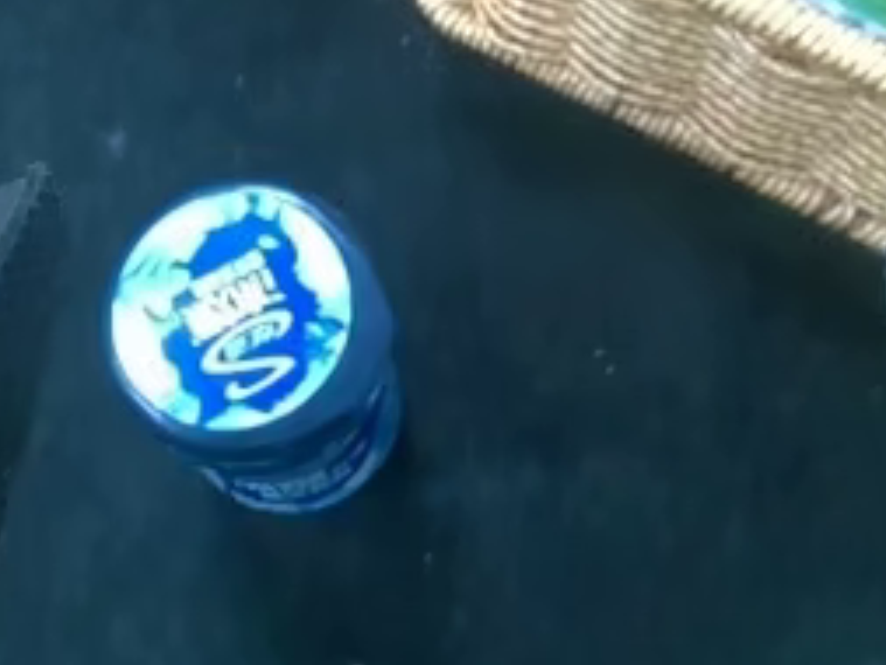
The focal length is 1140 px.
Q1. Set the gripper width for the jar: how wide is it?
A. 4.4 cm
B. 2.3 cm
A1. A.

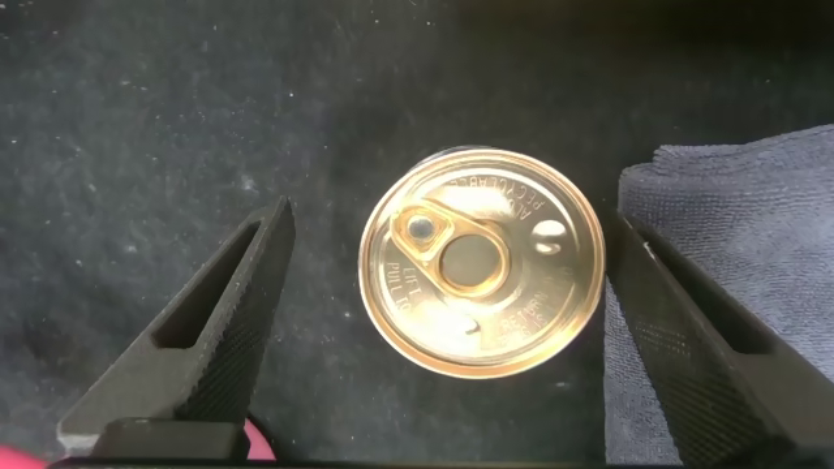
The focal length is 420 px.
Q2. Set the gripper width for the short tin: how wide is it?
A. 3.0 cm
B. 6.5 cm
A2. B.

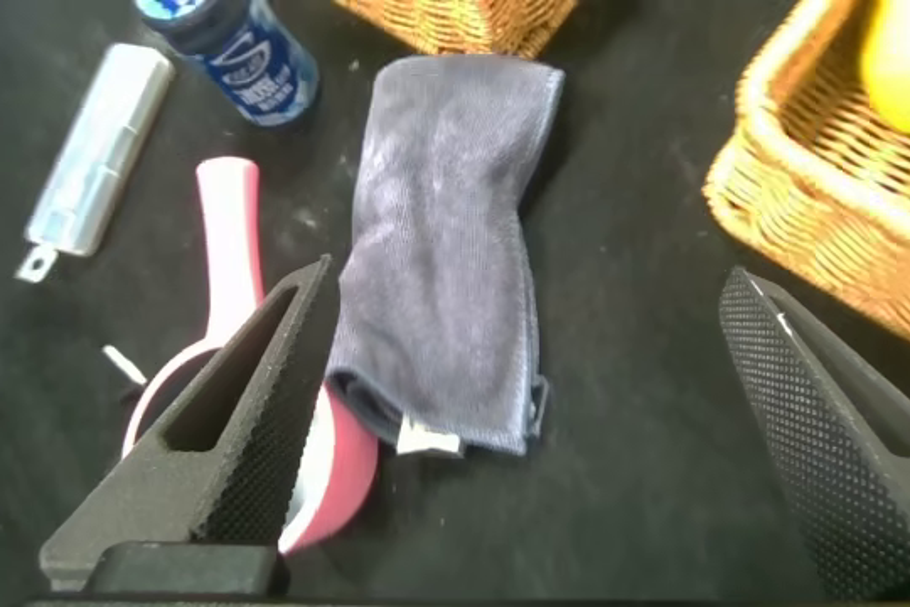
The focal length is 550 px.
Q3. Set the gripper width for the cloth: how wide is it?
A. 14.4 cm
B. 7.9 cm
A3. B.

